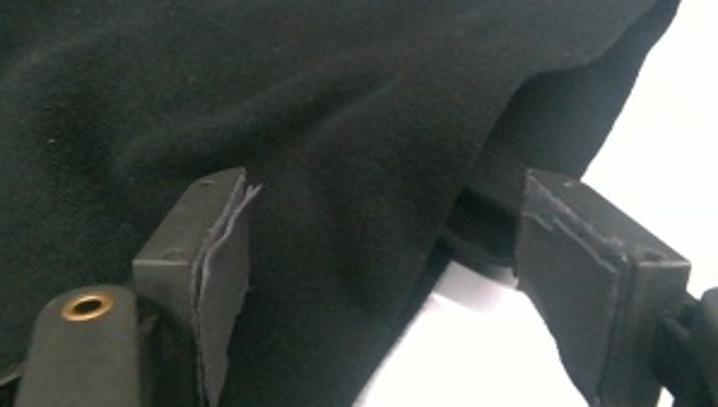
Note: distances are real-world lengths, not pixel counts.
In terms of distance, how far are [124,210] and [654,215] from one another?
0.146 meters

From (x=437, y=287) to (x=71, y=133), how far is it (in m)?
0.104

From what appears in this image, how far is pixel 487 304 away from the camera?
12.8 cm

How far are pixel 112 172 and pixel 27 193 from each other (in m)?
0.020

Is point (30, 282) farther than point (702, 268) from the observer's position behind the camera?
No

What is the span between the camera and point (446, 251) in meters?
0.132

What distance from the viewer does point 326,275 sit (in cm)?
11.7

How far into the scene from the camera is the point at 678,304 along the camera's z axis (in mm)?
68

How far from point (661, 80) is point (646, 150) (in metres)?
0.037

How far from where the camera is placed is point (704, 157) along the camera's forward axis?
170 millimetres

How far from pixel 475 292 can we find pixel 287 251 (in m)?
0.046

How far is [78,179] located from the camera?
131mm

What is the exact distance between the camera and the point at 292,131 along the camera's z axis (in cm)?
14.0

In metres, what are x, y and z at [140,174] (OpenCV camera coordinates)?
(-0.056, -0.007, 0.131)

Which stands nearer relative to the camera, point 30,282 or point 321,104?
point 30,282

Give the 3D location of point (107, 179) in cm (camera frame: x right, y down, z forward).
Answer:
(-6.5, -0.6, 13.2)

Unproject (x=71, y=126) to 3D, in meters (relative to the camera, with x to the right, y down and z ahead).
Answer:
(-0.078, -0.021, 0.138)

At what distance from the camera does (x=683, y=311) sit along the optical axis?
0.069m

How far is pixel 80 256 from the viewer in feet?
0.393

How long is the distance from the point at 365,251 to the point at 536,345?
0.050 meters
